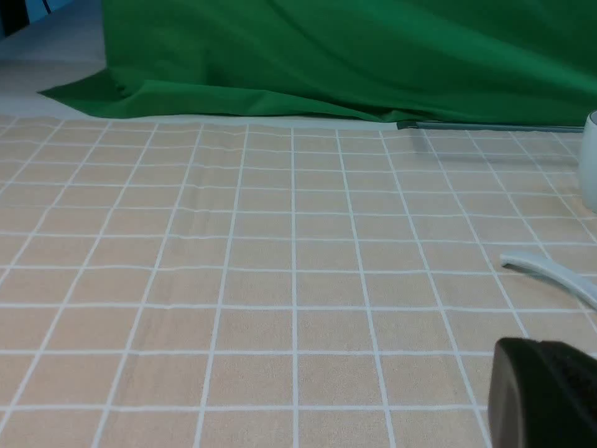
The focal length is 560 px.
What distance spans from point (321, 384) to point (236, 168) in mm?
267

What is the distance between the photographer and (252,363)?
319mm

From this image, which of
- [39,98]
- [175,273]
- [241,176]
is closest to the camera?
[175,273]

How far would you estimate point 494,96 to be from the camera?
0.62 meters

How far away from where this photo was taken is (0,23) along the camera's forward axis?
85.2 cm

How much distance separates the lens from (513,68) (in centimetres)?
60.5

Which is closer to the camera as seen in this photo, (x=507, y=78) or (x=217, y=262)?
(x=217, y=262)

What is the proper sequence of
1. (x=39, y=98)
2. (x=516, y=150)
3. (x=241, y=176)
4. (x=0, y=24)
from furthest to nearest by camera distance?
(x=0, y=24) → (x=39, y=98) → (x=516, y=150) → (x=241, y=176)

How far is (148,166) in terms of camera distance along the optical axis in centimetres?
52.3

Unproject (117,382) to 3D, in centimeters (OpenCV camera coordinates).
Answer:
(-9.6, 8.5, 30.5)

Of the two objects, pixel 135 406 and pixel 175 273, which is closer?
pixel 135 406

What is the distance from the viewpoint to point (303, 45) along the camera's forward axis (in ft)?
1.98

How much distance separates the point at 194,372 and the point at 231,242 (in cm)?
12.7

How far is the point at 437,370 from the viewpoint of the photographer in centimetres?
31.7

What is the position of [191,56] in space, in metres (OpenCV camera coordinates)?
(-0.117, -0.183, 0.624)

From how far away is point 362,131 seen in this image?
0.61m

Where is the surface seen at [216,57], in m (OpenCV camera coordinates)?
(-0.089, -0.182, 0.623)

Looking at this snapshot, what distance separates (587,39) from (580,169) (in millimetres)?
207

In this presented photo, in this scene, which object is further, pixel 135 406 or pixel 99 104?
pixel 99 104

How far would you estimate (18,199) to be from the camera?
466 millimetres

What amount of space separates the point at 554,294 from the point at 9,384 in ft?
1.11

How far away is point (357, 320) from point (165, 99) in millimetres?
376

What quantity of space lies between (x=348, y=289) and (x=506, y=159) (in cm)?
27.6
